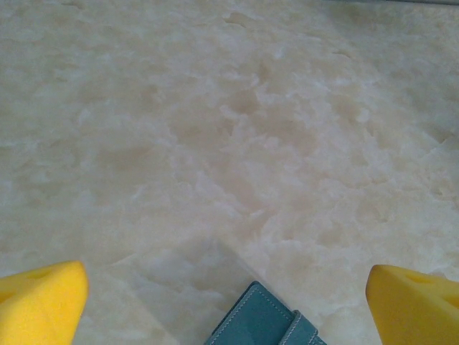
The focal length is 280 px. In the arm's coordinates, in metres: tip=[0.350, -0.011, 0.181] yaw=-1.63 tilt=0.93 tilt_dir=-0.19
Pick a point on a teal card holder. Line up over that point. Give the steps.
Teal card holder: at (265, 324)
Going straight down, the gripper lands at: (192, 300)
Offset right in the image ≈ 0.059 m
Offset up in the image ≈ -0.018 m
Image right, in the arm's axes = (cos(yaw), sin(yaw)) = (cos(-1.63), sin(-1.63)) = (-0.059, -0.998)
Image up, in the arm's axes = (-sin(yaw), cos(yaw)) = (0.998, -0.059)
Move = offset right × image right + offset up × image up = 0.059 × (-0.059, -0.998) + (-0.018) × (0.998, -0.059) = (-0.021, -0.058) m
Goal = tip + move = (0.350, -0.011) + (-0.021, -0.058) = (0.329, -0.069) m
Length of the move = √((-0.021)² + (-0.058)²) = 0.062 m
Already lined up (within 0.02 m)? 0.062 ≥ 0.02, so no
